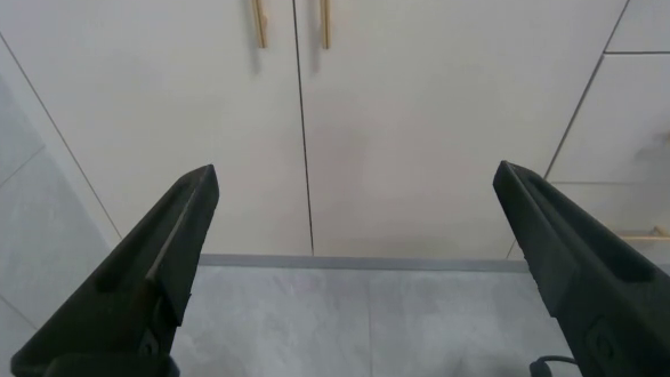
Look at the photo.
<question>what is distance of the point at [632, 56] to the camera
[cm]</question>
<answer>46.6 centimeters</answer>
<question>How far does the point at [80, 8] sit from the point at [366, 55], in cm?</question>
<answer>35.9 centimeters</answer>
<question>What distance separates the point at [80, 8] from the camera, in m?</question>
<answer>0.456 meters</answer>
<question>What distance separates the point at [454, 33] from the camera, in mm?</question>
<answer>456 millimeters</answer>
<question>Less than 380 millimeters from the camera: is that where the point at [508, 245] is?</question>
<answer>no</answer>
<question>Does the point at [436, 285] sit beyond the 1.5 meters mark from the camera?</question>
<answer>no</answer>
